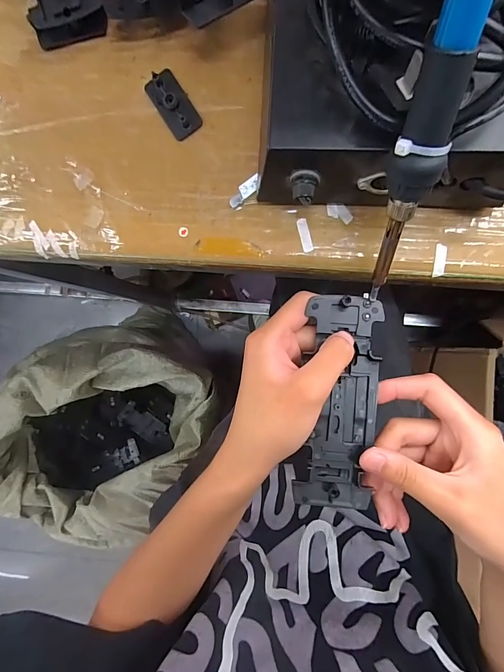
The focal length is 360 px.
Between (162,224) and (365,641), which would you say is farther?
(365,641)

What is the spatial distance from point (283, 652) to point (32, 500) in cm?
49.6

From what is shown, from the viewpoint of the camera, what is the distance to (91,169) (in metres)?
0.239

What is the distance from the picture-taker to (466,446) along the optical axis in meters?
0.194

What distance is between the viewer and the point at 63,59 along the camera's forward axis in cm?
24.3

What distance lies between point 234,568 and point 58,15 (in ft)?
1.318

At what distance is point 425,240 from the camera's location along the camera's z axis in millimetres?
213

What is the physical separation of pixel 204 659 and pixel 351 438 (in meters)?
0.166

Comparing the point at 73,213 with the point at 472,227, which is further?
the point at 73,213

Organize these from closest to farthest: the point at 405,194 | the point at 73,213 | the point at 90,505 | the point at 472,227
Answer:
the point at 405,194
the point at 472,227
the point at 73,213
the point at 90,505

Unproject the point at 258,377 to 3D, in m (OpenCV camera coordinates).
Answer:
(0.004, 0.024, 0.207)

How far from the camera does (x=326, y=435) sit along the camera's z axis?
21.8 centimetres

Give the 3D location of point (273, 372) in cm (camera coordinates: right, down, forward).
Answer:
(1.3, 2.1, 20.5)

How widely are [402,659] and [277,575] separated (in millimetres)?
113

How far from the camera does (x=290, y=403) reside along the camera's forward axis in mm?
196

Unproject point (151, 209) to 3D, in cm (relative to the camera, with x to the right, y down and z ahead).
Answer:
(-6.4, -8.1, 23.6)

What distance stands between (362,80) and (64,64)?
19.9 cm

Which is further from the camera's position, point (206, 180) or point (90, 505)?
point (90, 505)

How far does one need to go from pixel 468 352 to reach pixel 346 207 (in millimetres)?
503

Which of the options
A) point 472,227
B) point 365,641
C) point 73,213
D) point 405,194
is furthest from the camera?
point 365,641

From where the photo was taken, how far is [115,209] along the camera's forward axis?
0.239 metres

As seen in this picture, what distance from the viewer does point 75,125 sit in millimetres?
242

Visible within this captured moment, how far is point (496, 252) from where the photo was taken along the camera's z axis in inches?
8.20
